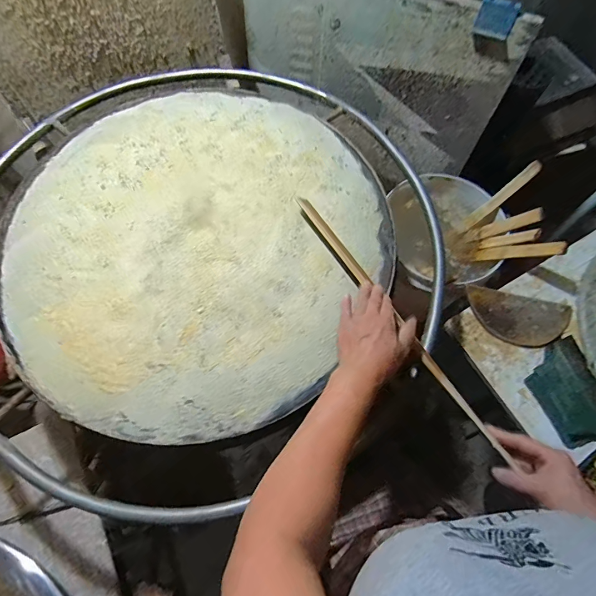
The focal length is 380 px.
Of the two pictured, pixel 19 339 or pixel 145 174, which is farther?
pixel 145 174

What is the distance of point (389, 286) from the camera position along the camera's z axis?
575 millimetres

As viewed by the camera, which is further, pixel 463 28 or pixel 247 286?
pixel 463 28

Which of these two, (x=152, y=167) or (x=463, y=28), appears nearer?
(x=152, y=167)

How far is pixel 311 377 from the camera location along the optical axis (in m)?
0.529

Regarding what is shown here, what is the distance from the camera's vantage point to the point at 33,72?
0.773m

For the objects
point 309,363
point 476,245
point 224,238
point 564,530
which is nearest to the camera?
point 564,530

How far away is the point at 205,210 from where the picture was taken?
62.7 cm

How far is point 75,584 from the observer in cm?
61.8

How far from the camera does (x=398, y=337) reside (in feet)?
1.571

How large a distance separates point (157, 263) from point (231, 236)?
123 mm

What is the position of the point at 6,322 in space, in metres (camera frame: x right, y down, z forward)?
(-0.434, 0.037, 0.558)

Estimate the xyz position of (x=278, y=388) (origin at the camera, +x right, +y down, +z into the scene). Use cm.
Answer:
(-2.7, 12.6, 52.4)

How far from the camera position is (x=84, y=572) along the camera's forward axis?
615 millimetres

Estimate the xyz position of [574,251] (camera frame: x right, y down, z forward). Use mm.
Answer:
(603, -101, 818)

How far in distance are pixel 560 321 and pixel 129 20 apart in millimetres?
1063

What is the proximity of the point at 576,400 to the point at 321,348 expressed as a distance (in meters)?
0.499

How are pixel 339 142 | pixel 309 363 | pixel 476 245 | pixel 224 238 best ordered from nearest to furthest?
pixel 309 363 → pixel 224 238 → pixel 339 142 → pixel 476 245

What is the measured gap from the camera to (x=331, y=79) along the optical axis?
90.3 cm

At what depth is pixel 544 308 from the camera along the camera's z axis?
29.25 inches

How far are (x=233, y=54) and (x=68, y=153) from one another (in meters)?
0.494

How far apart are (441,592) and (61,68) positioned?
41.18 inches

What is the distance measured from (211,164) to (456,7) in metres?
0.547
